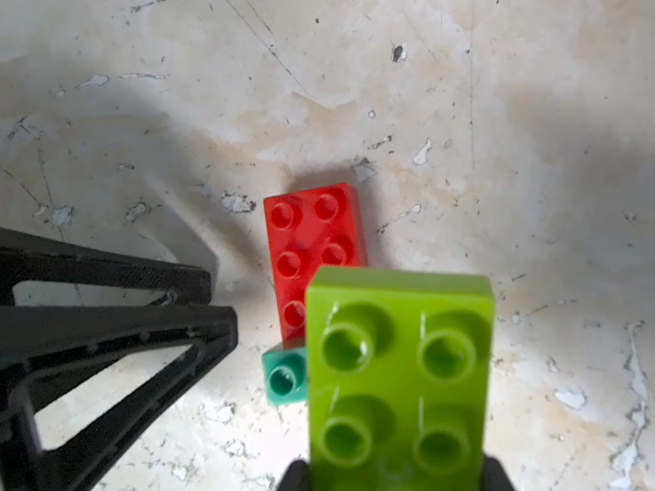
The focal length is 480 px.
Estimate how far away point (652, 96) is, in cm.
17.5
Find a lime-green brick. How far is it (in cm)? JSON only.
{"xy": [398, 328], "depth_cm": 7.7}
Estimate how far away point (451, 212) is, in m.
0.182
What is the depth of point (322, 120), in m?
0.189
